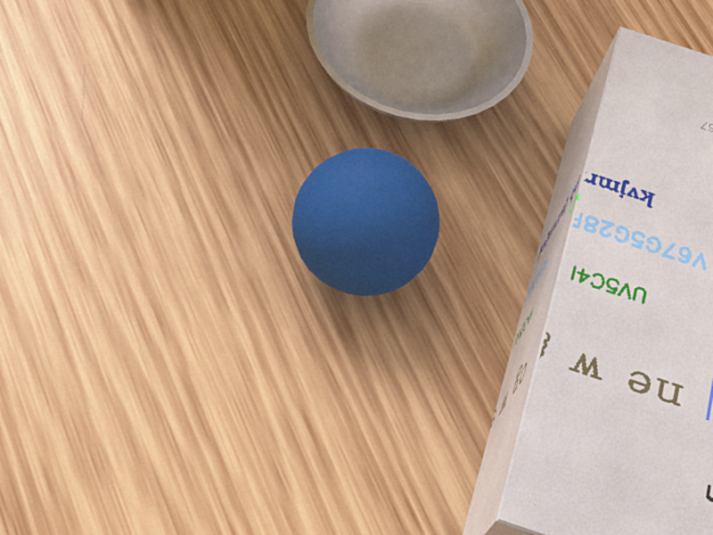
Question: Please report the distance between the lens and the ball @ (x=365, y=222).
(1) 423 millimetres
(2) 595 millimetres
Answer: 1

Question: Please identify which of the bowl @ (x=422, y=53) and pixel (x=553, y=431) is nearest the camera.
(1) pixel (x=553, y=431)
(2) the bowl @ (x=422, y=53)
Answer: 1

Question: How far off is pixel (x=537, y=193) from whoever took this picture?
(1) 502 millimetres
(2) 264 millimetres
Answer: 1

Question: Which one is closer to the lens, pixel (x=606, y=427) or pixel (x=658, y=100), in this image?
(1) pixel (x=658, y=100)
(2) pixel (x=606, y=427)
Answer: 2

